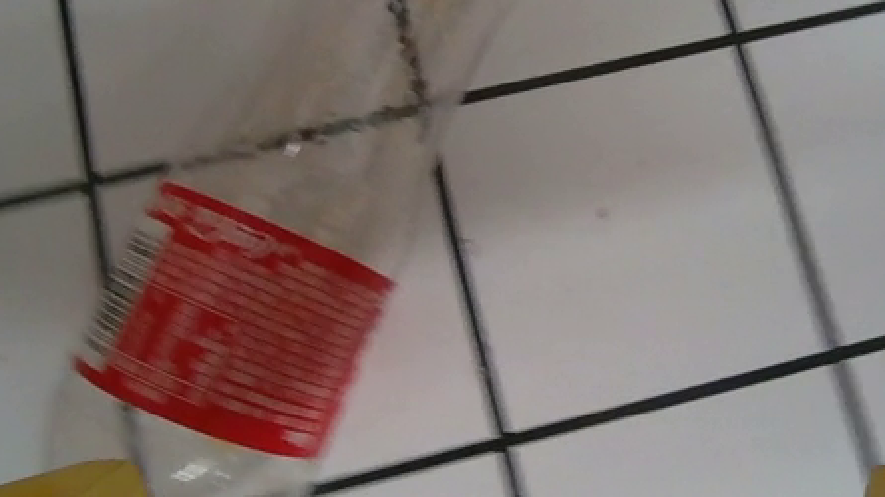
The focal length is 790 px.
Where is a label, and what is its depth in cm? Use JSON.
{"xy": [233, 325], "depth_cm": 16.3}
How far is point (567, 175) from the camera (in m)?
0.23
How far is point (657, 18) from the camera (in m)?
0.24
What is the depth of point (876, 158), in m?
0.24
